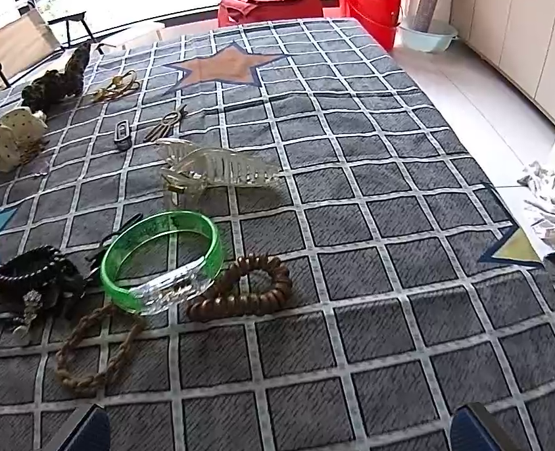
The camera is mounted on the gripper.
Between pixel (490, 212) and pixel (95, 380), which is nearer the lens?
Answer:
Pixel (95, 380)
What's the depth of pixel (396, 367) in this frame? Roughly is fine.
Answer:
~19 cm
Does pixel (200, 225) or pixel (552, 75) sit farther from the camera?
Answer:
Pixel (552, 75)
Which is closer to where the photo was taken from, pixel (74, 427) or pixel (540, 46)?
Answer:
Pixel (74, 427)
